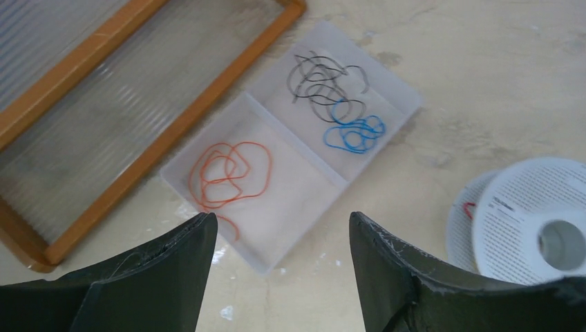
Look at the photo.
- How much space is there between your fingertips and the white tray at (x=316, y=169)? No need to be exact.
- about 0.26 m
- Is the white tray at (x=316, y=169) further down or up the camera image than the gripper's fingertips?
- up
